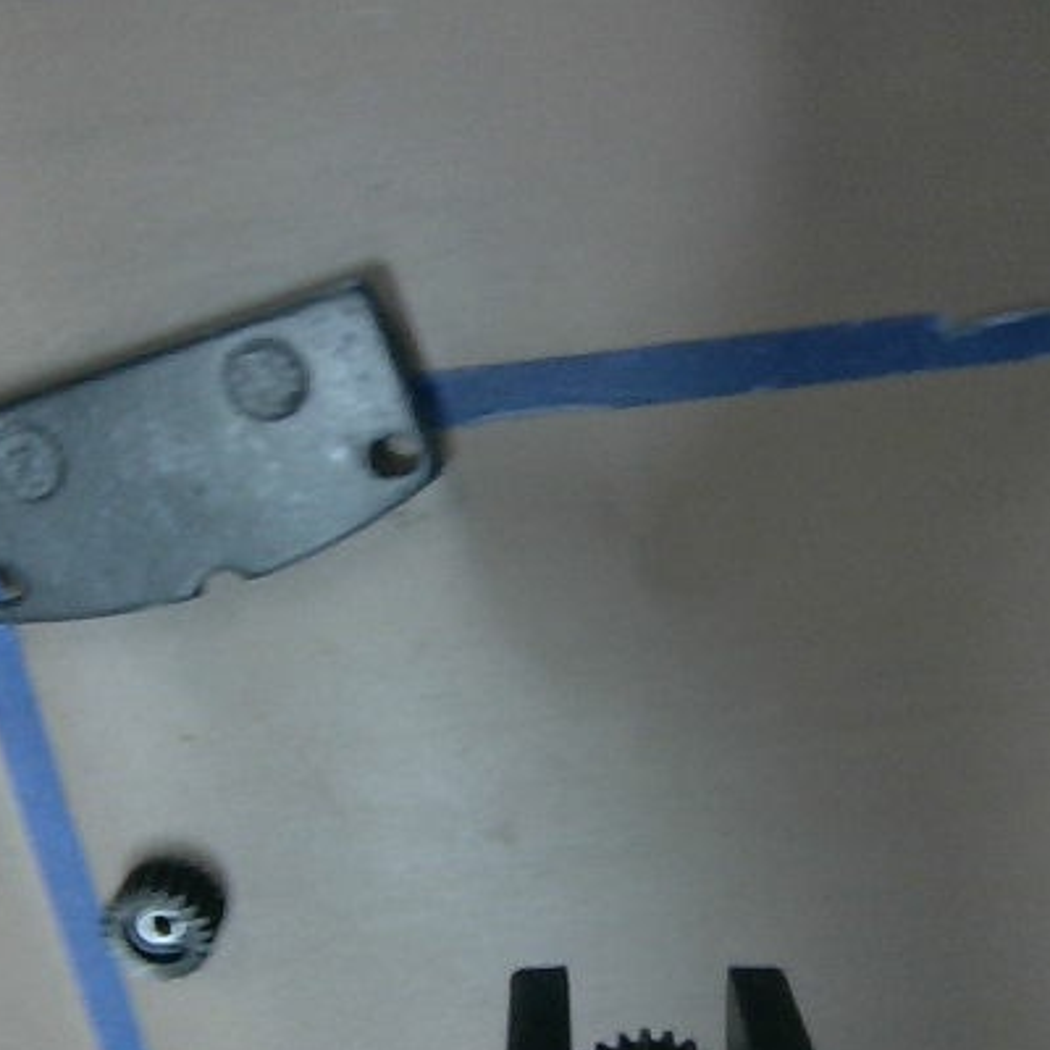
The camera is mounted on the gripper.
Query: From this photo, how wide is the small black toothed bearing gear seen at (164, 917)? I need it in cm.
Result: Approximately 2.0 centimetres.
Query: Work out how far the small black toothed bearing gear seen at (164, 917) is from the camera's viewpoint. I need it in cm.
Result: Approximately 23.9 centimetres.
